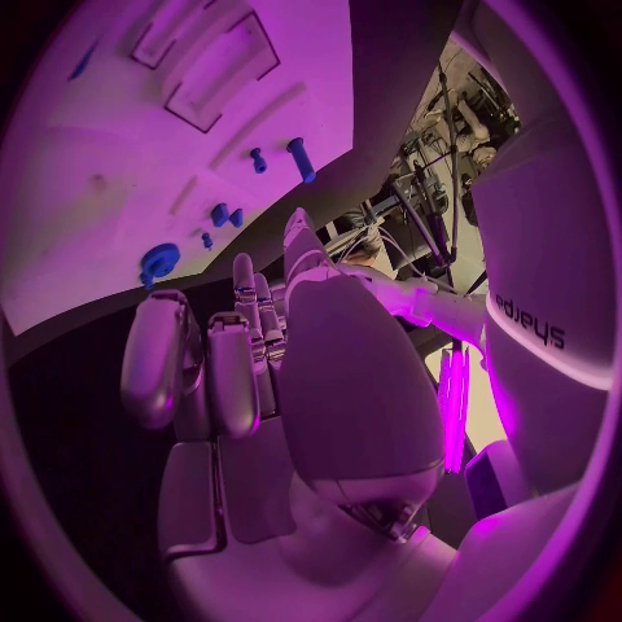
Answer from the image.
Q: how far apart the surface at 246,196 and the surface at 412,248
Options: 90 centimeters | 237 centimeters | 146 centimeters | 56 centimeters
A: 146 centimeters
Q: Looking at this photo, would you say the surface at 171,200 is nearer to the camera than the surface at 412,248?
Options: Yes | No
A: Yes
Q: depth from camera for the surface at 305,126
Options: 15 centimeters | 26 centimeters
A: 15 centimeters
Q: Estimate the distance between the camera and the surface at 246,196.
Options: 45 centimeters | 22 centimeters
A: 22 centimeters
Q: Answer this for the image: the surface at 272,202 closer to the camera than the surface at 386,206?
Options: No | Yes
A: Yes
